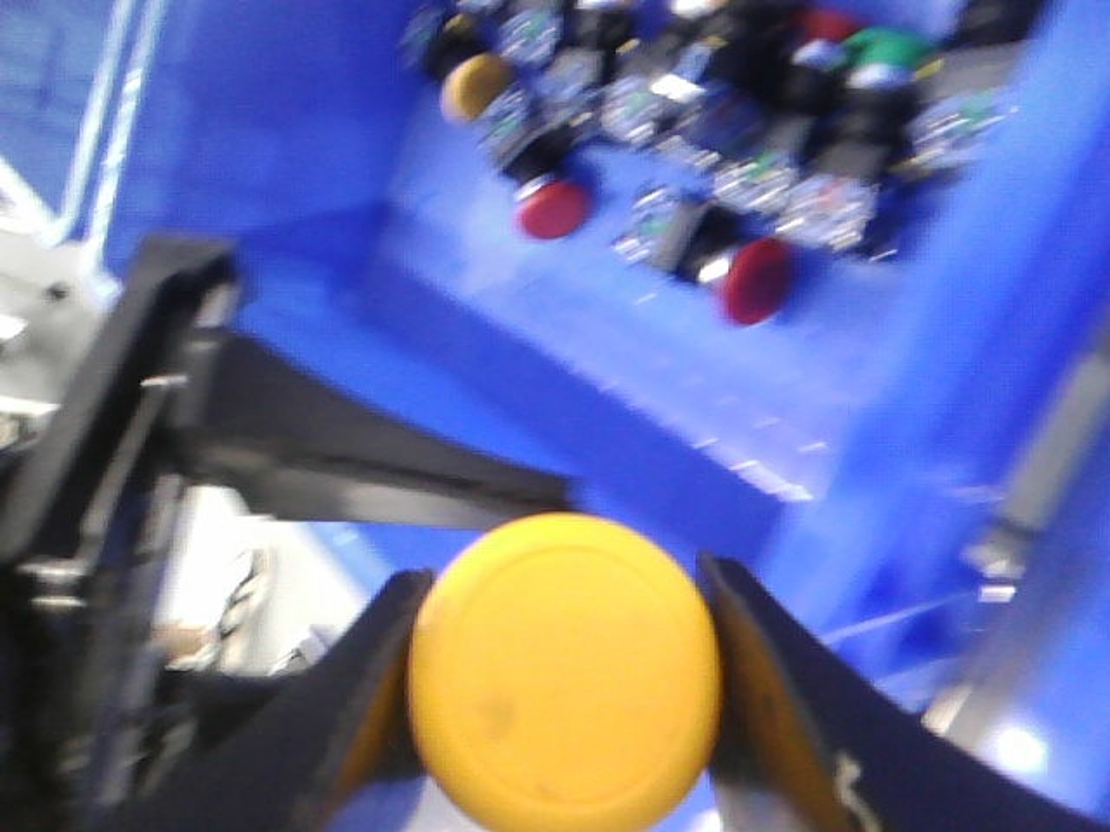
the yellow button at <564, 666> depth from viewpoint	3.9 in
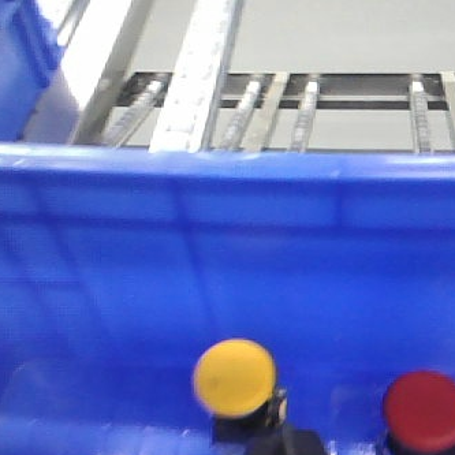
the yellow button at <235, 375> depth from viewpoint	11.9 in
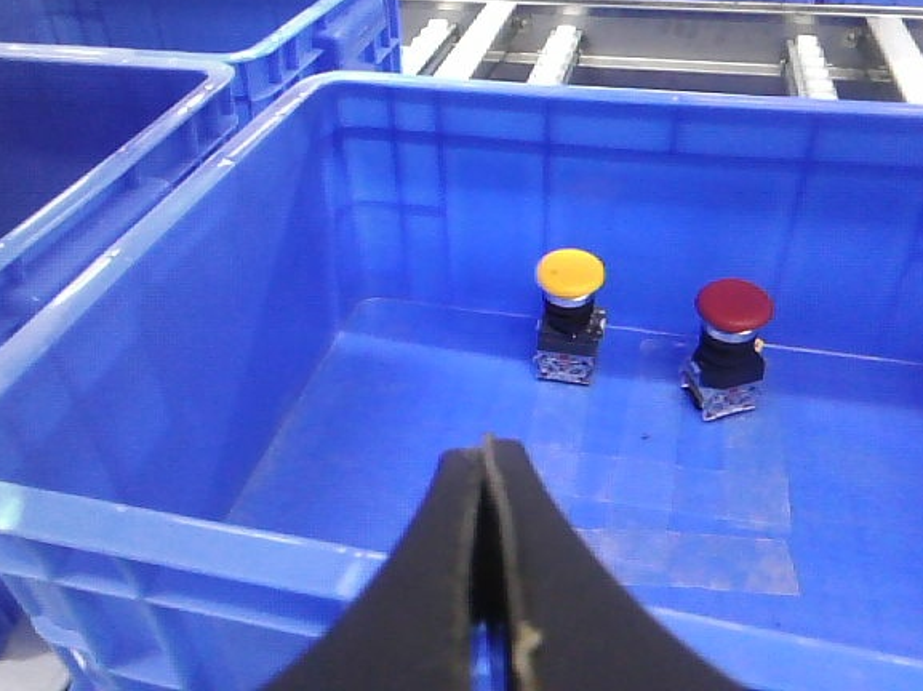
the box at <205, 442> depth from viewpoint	14.2 in
